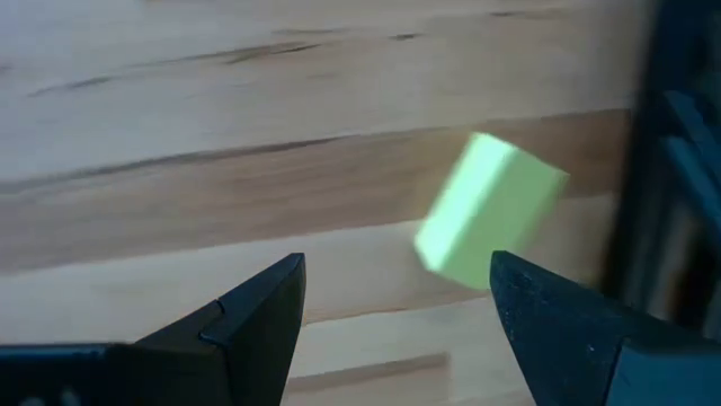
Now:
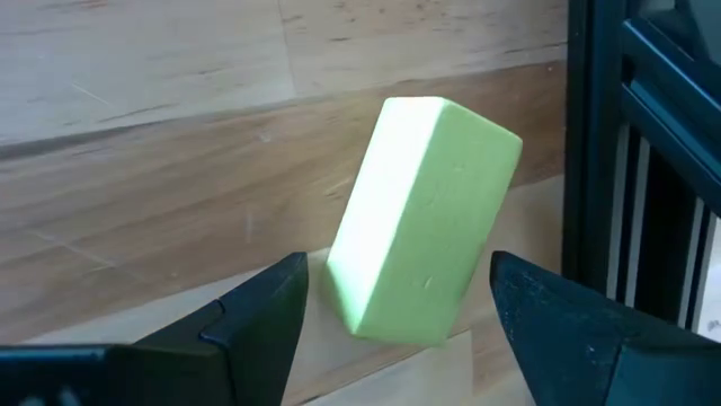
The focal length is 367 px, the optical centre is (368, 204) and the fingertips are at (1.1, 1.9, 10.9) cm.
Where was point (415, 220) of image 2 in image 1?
[477, 219]
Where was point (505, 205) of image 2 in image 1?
[560, 209]
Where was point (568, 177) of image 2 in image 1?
[623, 195]
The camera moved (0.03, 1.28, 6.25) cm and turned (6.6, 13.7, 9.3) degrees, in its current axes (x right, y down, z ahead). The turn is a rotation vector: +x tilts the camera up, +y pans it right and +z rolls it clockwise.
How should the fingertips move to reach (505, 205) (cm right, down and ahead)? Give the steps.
Match in image 1: (560, 209)
Lens distortion: small
Corrected for the turn = (560, 209) rotated by (-6.6, -13.7, -9.3) degrees = (461, 227)
Disparity in x = 461 - 505 = -44 px
Pixels from centre = 461 - 368 = 93 px
Depth = (focal length * move right - pixels from centre * move ahead) / disparity = (367 * 0.03 - 93 * 6.25) / (-44) = (11.01 - 581.25) / (-44) = -570.24 / (-44) = 13.0 cm
Right of the camera = (x - centre x) * depth / focal length = (505 - 368) * 13.0 / 367 = 4.9 cm
Down from the camera = (y - centre y) * depth / focal length = (205 - 204) * 13.0 / 367 = 0.0 cm
From the fingertips = (right, down, depth) - fingertips = (4.9, 0.0, 13.0) - (1.1, 1.9, 10.9) = (3.8, -1.9, 2.1) cm
If I closed now, would that point be between the fingertips? no
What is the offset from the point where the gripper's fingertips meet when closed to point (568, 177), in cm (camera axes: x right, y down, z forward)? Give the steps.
Match in image 1: (623, 195)
Lens distortion: small
Corrected for the turn = (623, 195) rotated by (-6.6, -13.7, -9.3) degrees = (509, 206)
Disparity in x = 509 - 568 = -59 px
Pixels from centre = 509 - 368 = 141 px
Depth = (focal length * move right - pixels from centre * move ahead) / disparity = (367 * 0.03 - 141 * 6.25) / (-59) = (11.01 - 881.25) / (-59) = -870.24 / (-59) = 14.7 cm
Right of the camera = (x - centre x) * depth / focal length = (568 - 368) * 14.7 / 367 = 8.0 cm
Down from the camera = (y - centre y) * depth / focal length = (177 - 204) * 14.7 / 367 = -1.1 cm
From the fingertips = (right, down, depth) - fingertips = (8.0, -1.1, 14.7) - (1.1, 1.9, 10.9) = (6.9, -3.0, 3.8) cm
If I closed now, would that point be between the fingertips? no
